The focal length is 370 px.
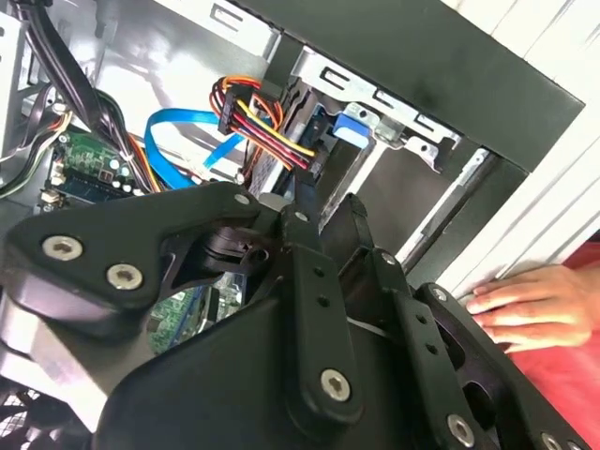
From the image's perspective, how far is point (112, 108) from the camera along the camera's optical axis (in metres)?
0.244

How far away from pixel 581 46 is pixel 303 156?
1.001 feet

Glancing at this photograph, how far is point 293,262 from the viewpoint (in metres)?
0.091

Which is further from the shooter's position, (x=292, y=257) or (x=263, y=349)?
(x=292, y=257)

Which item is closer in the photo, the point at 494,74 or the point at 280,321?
the point at 280,321

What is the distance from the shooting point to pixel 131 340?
0.223 ft

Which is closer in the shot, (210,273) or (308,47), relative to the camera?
(210,273)

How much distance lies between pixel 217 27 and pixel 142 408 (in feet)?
0.434

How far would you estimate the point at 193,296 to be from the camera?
398mm

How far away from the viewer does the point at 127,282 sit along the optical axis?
0.066 m

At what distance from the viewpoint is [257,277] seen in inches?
4.43

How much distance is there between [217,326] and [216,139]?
284mm

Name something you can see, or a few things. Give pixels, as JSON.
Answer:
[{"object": "flat blue data cable", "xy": [181, 116]}]

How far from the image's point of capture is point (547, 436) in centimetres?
7.6

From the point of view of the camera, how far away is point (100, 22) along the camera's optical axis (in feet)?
0.750

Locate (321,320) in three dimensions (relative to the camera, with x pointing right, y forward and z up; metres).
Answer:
(0.005, 0.075, -0.020)

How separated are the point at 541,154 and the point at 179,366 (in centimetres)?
18.0

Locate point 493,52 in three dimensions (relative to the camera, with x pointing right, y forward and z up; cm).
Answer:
(7.8, 14.6, 6.8)
